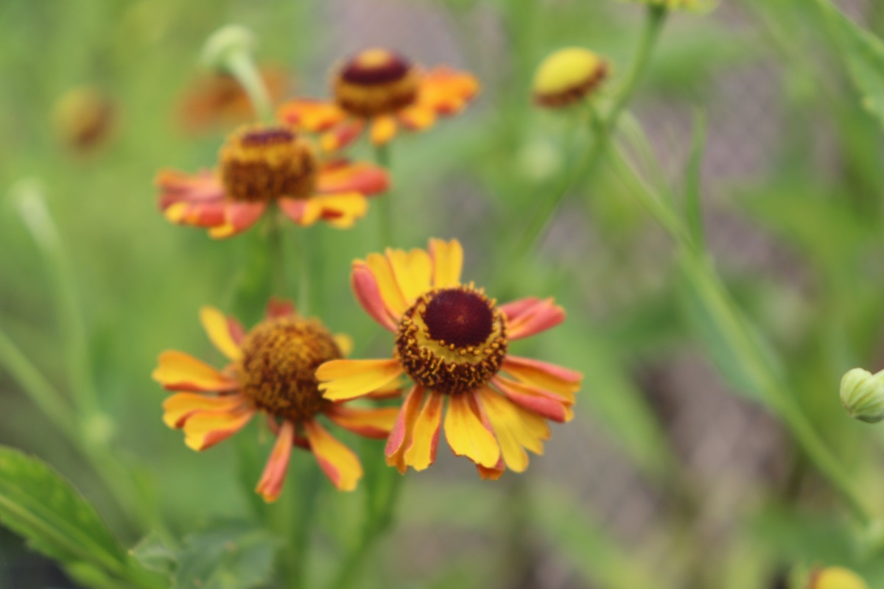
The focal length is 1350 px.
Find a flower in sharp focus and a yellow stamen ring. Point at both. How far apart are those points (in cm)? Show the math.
Flower in sharp focus: pixel (454, 364), depth ≈ 24.0 cm
Yellow stamen ring: pixel (451, 340), depth ≈ 23.7 cm
Offset in the image plane ≈ 0.4 cm
Depth offset = 24.0 − 23.7 = 0.3 cm
Total distance = √(offset in the image plane² + depth offset²) = √(0.4² + 0.3²) = 0.5 cm
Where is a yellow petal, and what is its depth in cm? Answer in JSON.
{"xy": [355, 377], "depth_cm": 23.6}
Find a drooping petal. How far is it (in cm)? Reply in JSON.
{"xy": [190, 373], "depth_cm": 25.1}
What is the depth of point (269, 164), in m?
0.280
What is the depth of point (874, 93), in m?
0.264
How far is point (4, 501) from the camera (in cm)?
24.3
